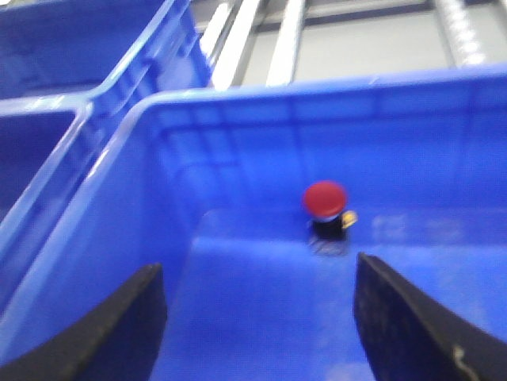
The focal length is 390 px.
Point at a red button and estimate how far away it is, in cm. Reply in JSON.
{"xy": [325, 198], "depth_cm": 33.3}
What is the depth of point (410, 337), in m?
0.080
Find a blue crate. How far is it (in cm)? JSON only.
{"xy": [194, 188], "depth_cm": 41.5}
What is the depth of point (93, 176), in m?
0.287
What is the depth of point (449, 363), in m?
0.065
